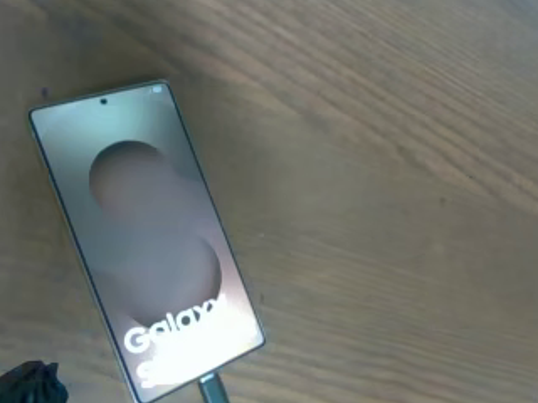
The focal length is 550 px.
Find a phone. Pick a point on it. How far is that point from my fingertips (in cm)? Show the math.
Where the fingertips would meet: at (317, 396), depth: about 9.5 cm
Phone: at (113, 141), depth: about 28.8 cm
Forward = object depth - fingertip depth = 28.8 - 9.5 = 19.3 cm
Right of the fingertips: about -11.0 cm
Down from the fingertips: about -6.6 cm
Distance = sqrt(forward^2 + right^2 + down^2) = sqrt(19.3^2 + (-11.0)^2 + (-6.6)^2) = 23.2 cm
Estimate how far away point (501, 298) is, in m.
0.431
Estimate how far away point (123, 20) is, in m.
0.314
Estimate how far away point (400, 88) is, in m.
0.418
